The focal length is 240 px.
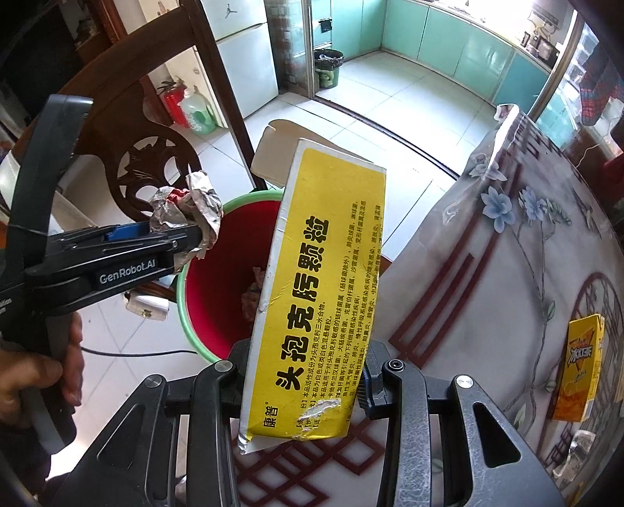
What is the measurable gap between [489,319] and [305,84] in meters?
1.754

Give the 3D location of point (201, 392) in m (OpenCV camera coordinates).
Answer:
(-0.034, 0.044, 0.063)

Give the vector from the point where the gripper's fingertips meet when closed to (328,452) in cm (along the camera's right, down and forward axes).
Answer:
(1.6, 12.9, 2.2)

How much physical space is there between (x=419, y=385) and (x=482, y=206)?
252 millimetres

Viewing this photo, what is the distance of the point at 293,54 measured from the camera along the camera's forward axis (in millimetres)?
1173

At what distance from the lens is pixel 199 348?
10.03 inches

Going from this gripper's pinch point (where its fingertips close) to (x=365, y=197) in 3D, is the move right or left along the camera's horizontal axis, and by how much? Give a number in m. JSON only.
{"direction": "right", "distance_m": 0.020}

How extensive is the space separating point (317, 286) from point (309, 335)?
0.016 meters

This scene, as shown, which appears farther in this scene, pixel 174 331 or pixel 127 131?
pixel 174 331

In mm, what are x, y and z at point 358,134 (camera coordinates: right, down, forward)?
(299, -723, 1274)

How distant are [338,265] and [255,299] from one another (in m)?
0.409

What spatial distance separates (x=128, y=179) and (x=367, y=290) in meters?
0.393

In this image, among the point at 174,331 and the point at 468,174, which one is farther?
the point at 174,331

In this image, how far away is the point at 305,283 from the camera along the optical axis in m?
0.076

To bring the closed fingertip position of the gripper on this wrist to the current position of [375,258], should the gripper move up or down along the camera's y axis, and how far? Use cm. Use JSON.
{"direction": "up", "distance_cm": 3.5}

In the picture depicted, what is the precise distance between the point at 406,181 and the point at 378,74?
4.136 ft

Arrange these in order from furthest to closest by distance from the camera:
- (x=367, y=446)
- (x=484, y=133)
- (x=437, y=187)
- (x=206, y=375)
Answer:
1. (x=484, y=133)
2. (x=437, y=187)
3. (x=367, y=446)
4. (x=206, y=375)

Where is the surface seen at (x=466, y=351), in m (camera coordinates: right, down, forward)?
(0.147, 0.088, 0.173)

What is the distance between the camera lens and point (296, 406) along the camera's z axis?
71 millimetres

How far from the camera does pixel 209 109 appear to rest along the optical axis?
1240 mm

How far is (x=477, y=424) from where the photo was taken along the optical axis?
4.5cm

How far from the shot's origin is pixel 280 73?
1.377 metres

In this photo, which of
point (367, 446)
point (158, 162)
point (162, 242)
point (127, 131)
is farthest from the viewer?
point (158, 162)

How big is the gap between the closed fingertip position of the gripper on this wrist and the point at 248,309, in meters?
0.352

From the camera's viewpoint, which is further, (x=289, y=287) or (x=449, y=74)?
(x=449, y=74)

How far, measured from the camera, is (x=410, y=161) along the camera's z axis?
1184mm

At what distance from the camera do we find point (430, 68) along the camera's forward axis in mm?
1636
